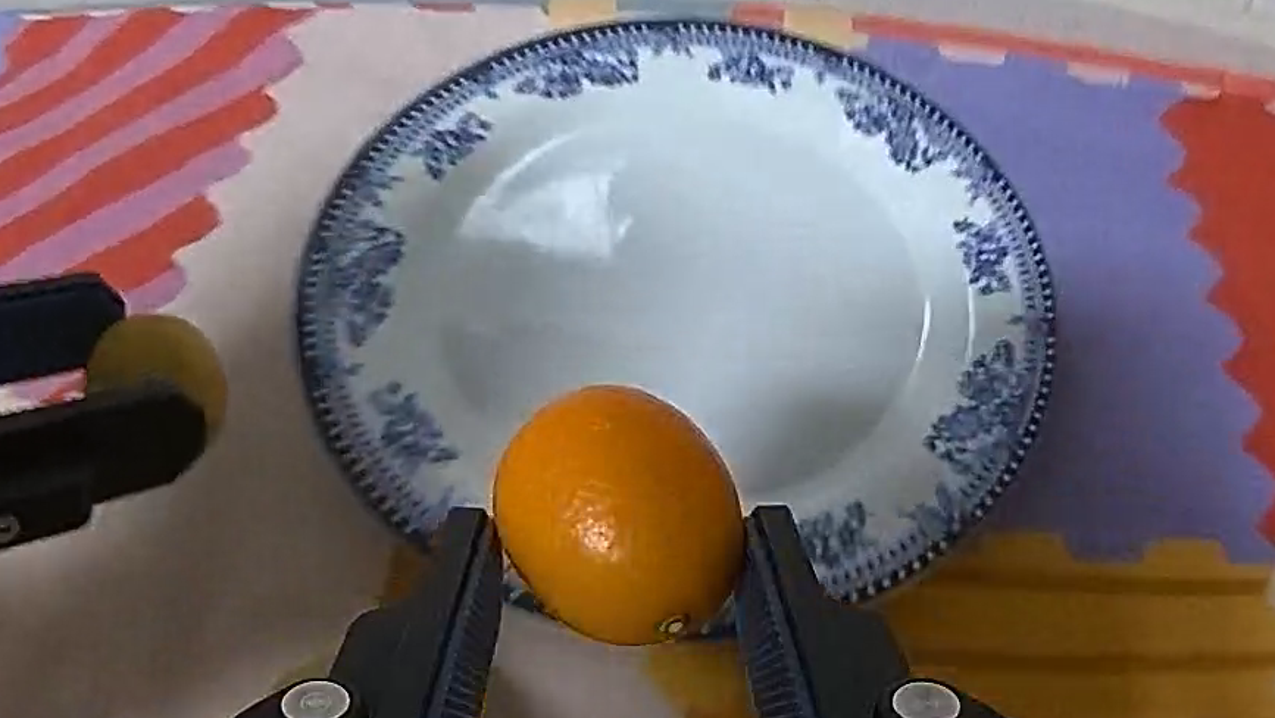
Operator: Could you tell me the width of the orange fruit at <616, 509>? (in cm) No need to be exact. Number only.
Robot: 3
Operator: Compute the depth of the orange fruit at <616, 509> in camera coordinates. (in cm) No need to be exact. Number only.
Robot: 11
